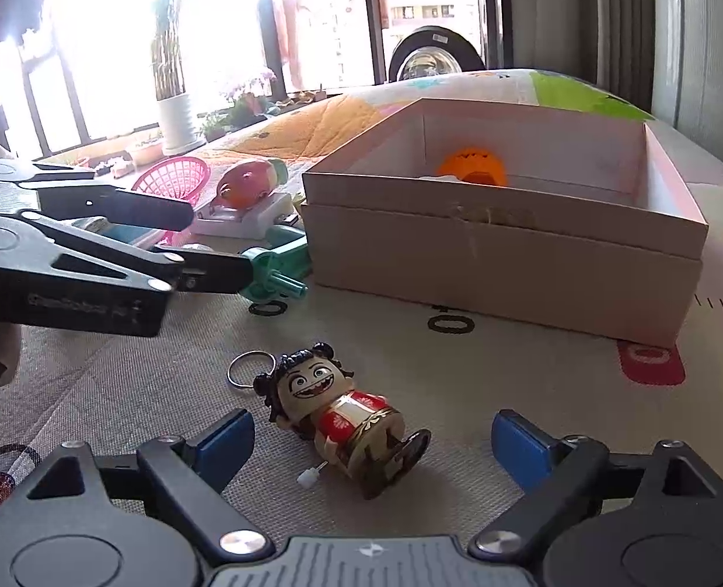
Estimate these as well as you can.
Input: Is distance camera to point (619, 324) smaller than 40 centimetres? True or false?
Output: True.
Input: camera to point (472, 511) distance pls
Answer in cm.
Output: Close to 13.0 centimetres.
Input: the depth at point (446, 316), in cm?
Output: The depth is 21.6 centimetres.
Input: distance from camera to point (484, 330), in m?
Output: Around 0.204 metres.
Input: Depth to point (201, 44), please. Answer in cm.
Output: The camera is 247.8 centimetres from point (201, 44).
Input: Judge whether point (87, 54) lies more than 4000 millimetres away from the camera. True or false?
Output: False.
